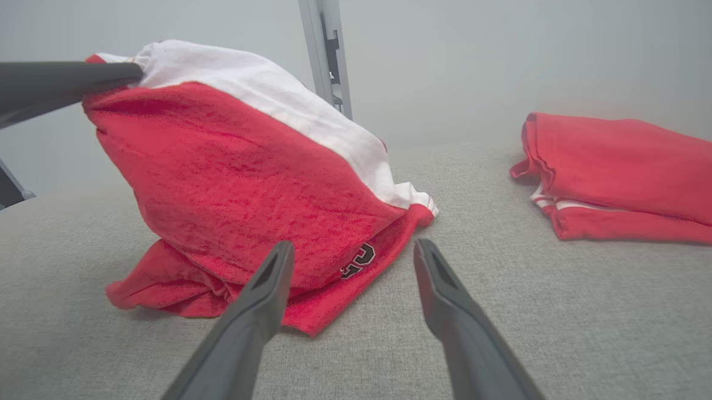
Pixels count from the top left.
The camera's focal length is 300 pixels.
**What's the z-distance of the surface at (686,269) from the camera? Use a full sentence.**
In camera coordinates, the surface at (686,269) has a depth of 18.8cm.

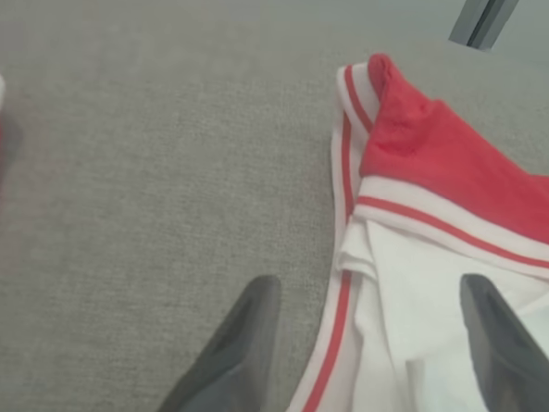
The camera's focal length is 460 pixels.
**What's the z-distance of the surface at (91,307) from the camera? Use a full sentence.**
In camera coordinates, the surface at (91,307) has a depth of 14.9cm.

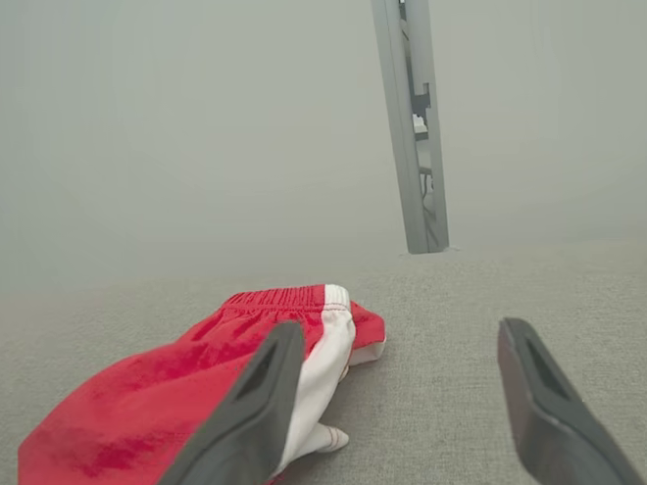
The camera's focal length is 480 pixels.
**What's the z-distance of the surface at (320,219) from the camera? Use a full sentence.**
In camera coordinates, the surface at (320,219) has a depth of 84.6cm.

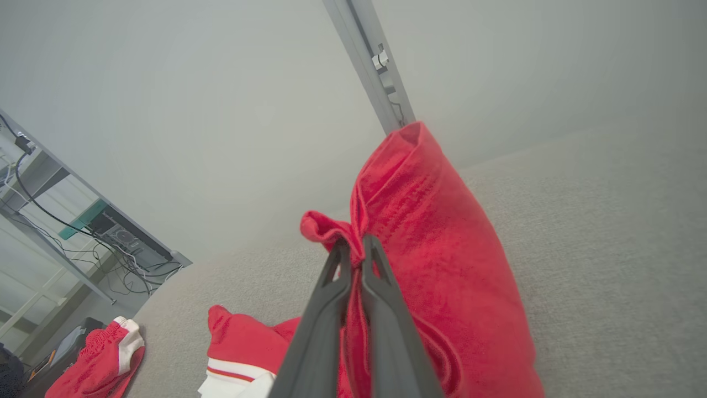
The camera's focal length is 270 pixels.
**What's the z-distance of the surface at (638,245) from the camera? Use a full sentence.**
In camera coordinates, the surface at (638,245) has a depth of 18.8cm.

